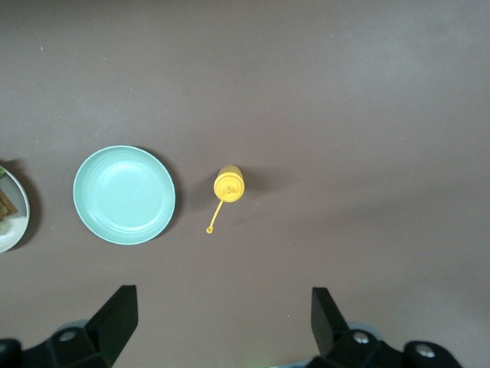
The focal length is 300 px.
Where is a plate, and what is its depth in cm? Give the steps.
Pixel: (123, 187)
Endpoints: (87, 158), (161, 232)
Size in pixels = sqrt((161 - 87)**2 + (232 - 158)**2) = 105 px
Actual size ~ 20.0 cm
Depth = focal length * actual size / size in pixels = 300 * 20.0 / 105 = 57.1 cm
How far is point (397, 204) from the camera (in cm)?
62.0
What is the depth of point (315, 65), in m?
0.57
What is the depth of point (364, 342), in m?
0.10
